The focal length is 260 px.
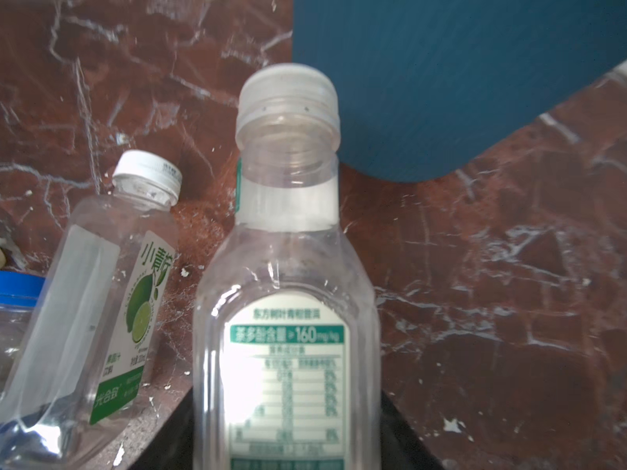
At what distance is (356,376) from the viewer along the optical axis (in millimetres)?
67

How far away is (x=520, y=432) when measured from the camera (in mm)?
207

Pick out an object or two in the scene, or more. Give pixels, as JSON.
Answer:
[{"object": "clear bottle", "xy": [285, 285]}]

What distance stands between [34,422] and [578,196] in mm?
416

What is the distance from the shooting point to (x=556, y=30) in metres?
0.113

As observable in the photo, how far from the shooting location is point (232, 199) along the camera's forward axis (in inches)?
8.33

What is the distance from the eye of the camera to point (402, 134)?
0.182 m

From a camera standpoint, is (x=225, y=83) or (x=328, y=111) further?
(x=225, y=83)

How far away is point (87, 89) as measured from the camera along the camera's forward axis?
213mm

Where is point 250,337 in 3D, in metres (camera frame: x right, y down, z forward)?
(-0.016, 0.024, 0.064)

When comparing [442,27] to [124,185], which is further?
[124,185]

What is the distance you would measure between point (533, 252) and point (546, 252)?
11 mm

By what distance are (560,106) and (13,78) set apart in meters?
0.520

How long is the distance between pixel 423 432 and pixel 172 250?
0.698ft

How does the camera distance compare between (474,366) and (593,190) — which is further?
(593,190)

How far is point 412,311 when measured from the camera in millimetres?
215

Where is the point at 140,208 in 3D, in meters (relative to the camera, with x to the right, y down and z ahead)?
(-0.104, -0.015, 0.147)

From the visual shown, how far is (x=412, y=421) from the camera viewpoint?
19.4 centimetres
